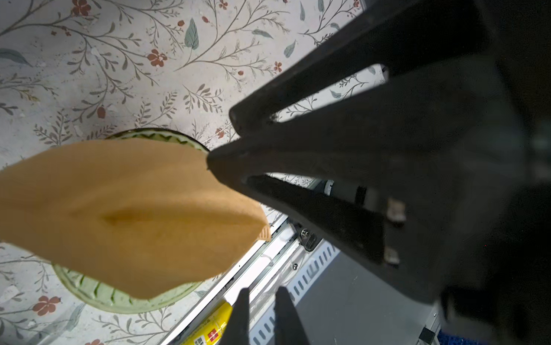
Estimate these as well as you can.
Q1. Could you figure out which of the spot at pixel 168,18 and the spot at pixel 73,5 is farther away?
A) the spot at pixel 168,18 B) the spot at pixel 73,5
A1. A)

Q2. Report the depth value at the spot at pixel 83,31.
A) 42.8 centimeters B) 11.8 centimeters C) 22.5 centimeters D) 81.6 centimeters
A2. C)

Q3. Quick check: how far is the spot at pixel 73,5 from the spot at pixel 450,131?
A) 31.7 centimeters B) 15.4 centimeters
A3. A)

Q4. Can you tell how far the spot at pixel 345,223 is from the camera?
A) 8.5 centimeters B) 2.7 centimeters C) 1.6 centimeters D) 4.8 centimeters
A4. A)

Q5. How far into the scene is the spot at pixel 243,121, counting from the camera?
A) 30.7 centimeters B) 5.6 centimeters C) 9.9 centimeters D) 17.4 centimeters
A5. C)

